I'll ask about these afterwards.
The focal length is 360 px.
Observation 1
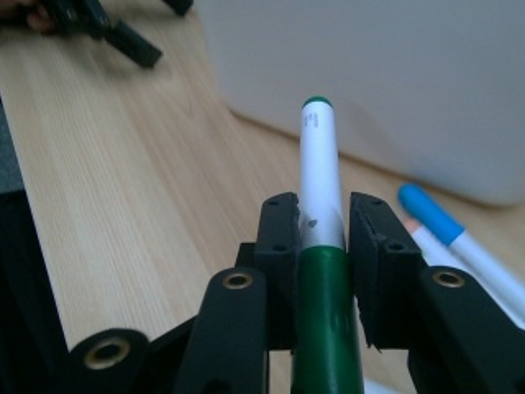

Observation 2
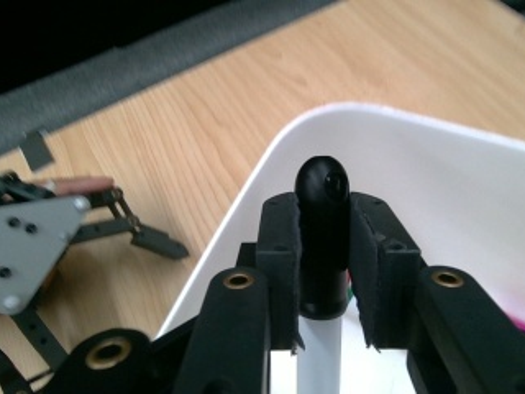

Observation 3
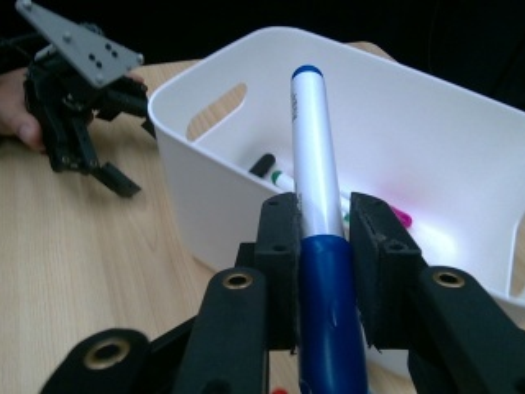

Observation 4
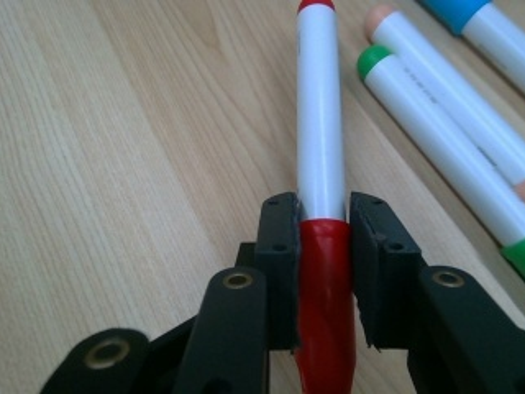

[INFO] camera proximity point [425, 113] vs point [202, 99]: point [425, 113]
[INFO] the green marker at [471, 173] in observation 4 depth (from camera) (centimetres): 12.0
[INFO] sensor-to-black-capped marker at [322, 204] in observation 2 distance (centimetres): 9.5
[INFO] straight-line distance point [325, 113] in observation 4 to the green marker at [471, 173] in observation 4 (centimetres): 5.8
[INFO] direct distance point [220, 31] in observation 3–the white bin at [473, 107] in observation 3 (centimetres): 148.7
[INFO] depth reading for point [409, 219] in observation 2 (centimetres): 20.7
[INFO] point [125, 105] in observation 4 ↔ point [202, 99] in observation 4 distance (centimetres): 3.1
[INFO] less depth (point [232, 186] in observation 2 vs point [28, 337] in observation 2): point [28, 337] in observation 2
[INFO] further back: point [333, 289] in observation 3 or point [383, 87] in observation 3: point [383, 87] in observation 3
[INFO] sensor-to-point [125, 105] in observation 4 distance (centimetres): 14.9
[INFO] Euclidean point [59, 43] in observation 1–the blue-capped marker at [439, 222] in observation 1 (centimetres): 35.7
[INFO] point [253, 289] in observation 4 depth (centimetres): 6.5
